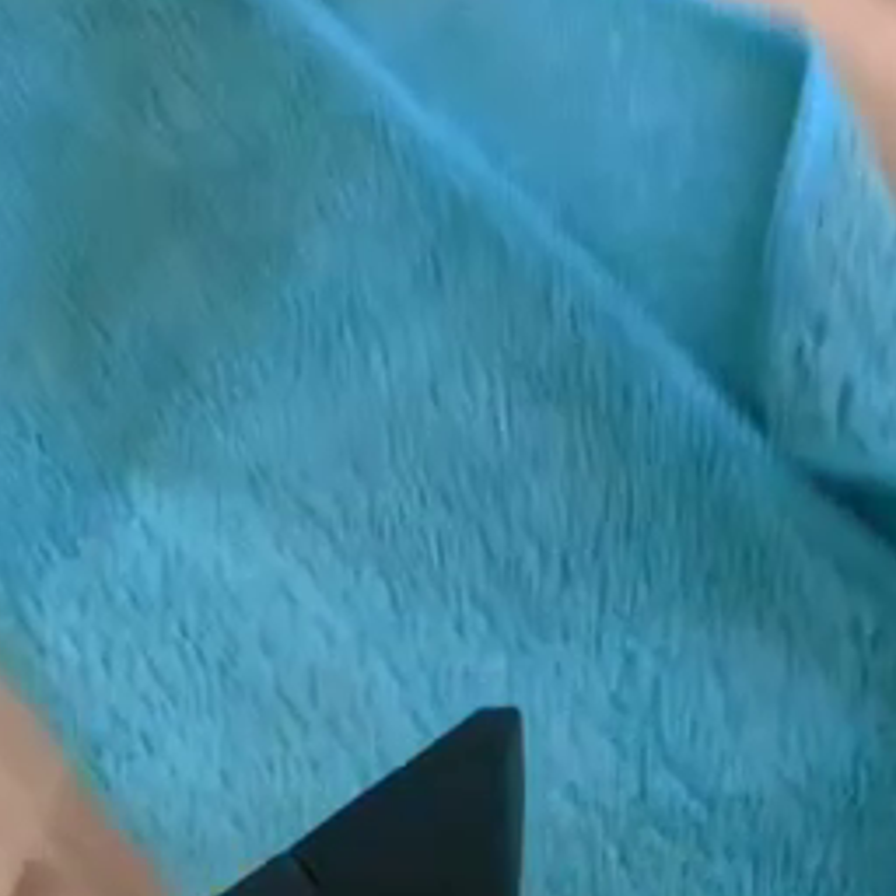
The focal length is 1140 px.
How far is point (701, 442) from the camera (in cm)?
17.2
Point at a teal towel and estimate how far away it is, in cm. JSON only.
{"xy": [309, 292], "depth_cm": 20.0}
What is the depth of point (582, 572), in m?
0.179
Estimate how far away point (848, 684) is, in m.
0.164
